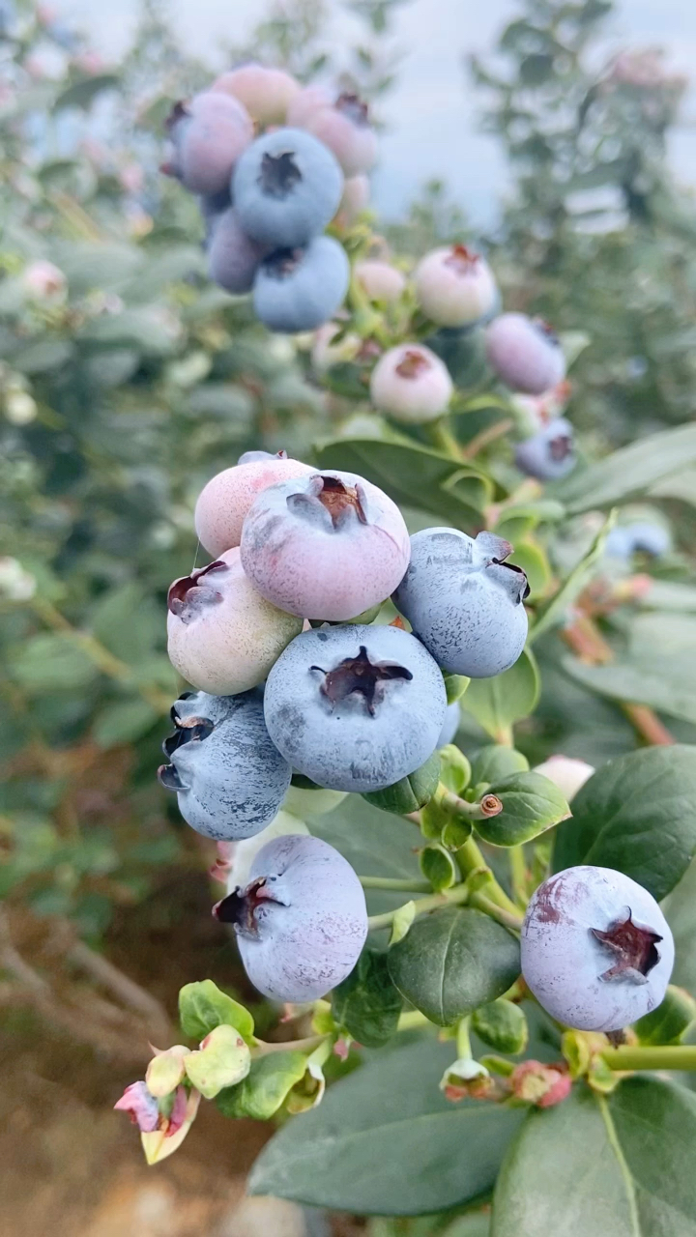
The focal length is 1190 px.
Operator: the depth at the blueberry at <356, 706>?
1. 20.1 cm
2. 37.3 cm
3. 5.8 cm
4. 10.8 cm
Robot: 4
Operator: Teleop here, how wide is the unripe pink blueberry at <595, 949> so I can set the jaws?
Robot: 1.6 cm
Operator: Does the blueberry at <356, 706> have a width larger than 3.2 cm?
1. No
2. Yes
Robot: 1
